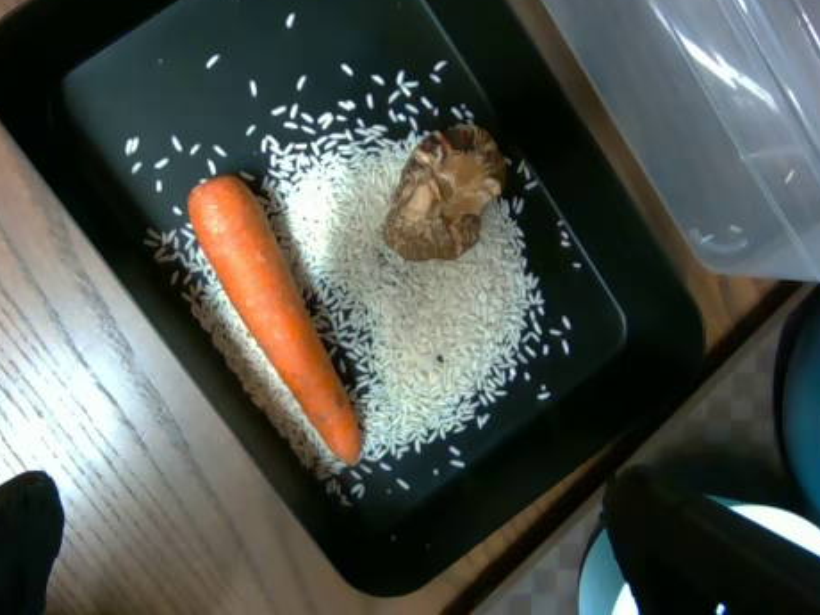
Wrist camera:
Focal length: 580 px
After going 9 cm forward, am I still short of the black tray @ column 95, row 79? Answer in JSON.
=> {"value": true}
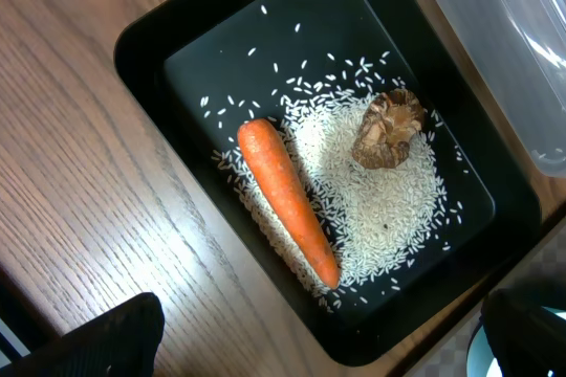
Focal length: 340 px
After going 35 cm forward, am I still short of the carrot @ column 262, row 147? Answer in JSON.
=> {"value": false}
